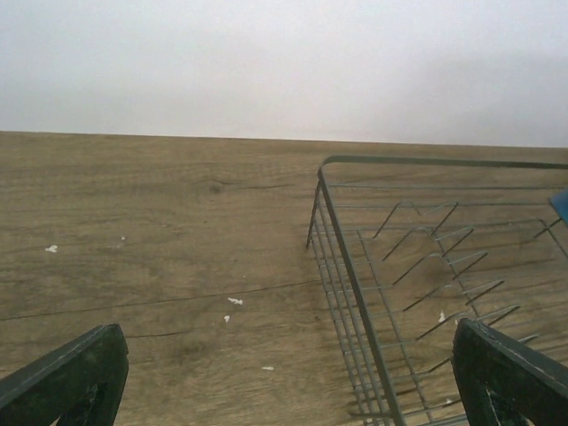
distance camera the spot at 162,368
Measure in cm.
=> 30.0 centimeters
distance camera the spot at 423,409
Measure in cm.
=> 32.9 centimeters
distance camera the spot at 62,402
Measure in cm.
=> 7.0 centimeters
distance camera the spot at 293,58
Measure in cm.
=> 41.3 centimeters
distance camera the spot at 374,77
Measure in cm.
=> 45.9 centimeters
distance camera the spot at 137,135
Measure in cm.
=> 45.4 centimeters
